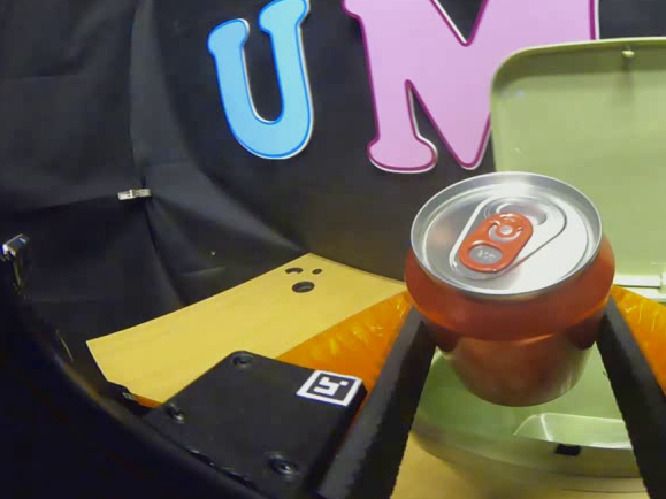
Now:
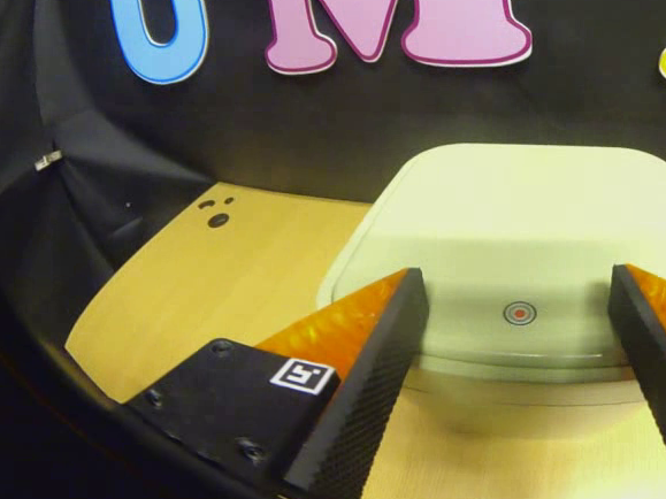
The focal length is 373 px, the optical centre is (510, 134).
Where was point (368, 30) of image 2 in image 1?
[468, 138]
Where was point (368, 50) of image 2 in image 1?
[467, 157]
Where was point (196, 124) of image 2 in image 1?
[294, 199]
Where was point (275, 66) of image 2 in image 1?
[377, 162]
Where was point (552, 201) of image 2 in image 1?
hidden
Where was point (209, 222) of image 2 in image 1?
[294, 286]
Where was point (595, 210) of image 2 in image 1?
out of view
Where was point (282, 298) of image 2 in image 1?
hidden
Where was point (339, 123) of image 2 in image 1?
hidden
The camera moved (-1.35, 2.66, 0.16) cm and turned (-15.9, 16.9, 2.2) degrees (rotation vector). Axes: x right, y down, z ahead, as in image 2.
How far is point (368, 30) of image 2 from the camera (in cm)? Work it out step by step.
Match in image 1: (468, 138)
Lens distortion: too large to triangulate
Estimated depth: about 40.0 cm
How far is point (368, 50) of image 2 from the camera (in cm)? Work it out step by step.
Match in image 1: (467, 157)
Lens distortion: too large to triangulate
Estimated depth: about 41.6 cm
